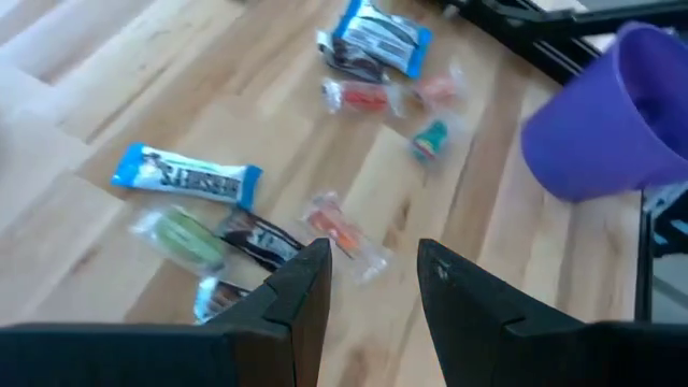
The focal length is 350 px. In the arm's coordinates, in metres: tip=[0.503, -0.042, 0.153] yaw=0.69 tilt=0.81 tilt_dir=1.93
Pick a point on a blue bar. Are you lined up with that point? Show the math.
Blue bar: pixel (188, 178)
Spot straight below the gripper: (291, 306)
Gap right in the picture ≈ -0.080 m
Gap up in the picture ≈ 0.081 m
Picture right, in the arm's axes = (cos(yaw), sin(yaw)) = (cos(0.69), sin(0.69)) = (0.771, 0.637)
Picture up, in the arm's axes = (-sin(yaw), cos(yaw)) = (-0.637, 0.771)
Move = gap right × picture right + gap up × picture up = -0.080 × (0.771, 0.637) + 0.081 × (-0.637, 0.771) = (-0.113, 0.011) m
New position = tip + move = (0.503, -0.042) + (-0.113, 0.011) = (0.390, -0.031) m
Length of the move = √((-0.113)² + 0.011²) = 0.114 m
Lined up (within 0.02 m)? 0.114 ≥ 0.02, so no
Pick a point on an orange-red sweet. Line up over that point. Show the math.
Orange-red sweet: pixel (342, 230)
Spot straight below the gripper: (291, 306)
Gap right in the picture ≈ 0.037 m
Gap up in the picture ≈ 0.059 m
Picture right, in the arm's axes = (cos(yaw), sin(yaw)) = (cos(0.69), sin(0.69)) = (0.771, 0.637)
Picture up, in the arm's axes = (-sin(yaw), cos(yaw)) = (-0.637, 0.771)
Move = gap right × picture right + gap up × picture up = 0.037 × (0.771, 0.637) + 0.059 × (-0.637, 0.771) = (-0.009, 0.069) m
New position = tip + move = (0.503, -0.042) + (-0.009, 0.069) = (0.494, 0.027) m
Length of the move = √((-0.009)² + 0.069²) = 0.070 m
Lined up already (within 0.02 m)? 0.070 ≥ 0.02, so no
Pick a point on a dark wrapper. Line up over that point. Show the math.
Dark wrapper: pixel (258, 239)
Spot straight below the gripper: (291, 306)
Gap right in the picture ≈ -0.028 m
Gap up in the picture ≈ 0.043 m
Picture right, in the arm's axes = (cos(yaw), sin(yaw)) = (cos(0.69), sin(0.69)) = (0.771, 0.637)
Picture up, in the arm's axes = (-sin(yaw), cos(yaw)) = (-0.637, 0.771)
Move = gap right × picture right + gap up × picture up = -0.028 × (0.771, 0.637) + 0.043 × (-0.637, 0.771) = (-0.049, 0.015) m
New position = tip + move = (0.503, -0.042) + (-0.049, 0.015) = (0.454, -0.027) m
Length of the move = √((-0.049)² + 0.015²) = 0.051 m
Lined up already (within 0.02 m)? 0.051 ≥ 0.02, so no
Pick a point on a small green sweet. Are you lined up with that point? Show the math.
Small green sweet: pixel (433, 138)
Spot straight below the gripper: (291, 306)
Gap right in the picture ≈ 0.123 m
Gap up in the picture ≈ 0.154 m
Picture right, in the arm's axes = (cos(yaw), sin(yaw)) = (cos(0.69), sin(0.69)) = (0.771, 0.637)
Picture up, in the arm's axes = (-sin(yaw), cos(yaw)) = (-0.637, 0.771)
Move = gap right × picture right + gap up × picture up = 0.123 × (0.771, 0.637) + 0.154 × (-0.637, 0.771) = (-0.003, 0.197) m
New position = tip + move = (0.503, -0.042) + (-0.003, 0.197) = (0.500, 0.155) m
Length of the move = √((-0.003)² + 0.197²) = 0.197 m
Lined up (within 0.02 m)? 0.197 ≥ 0.02, so no
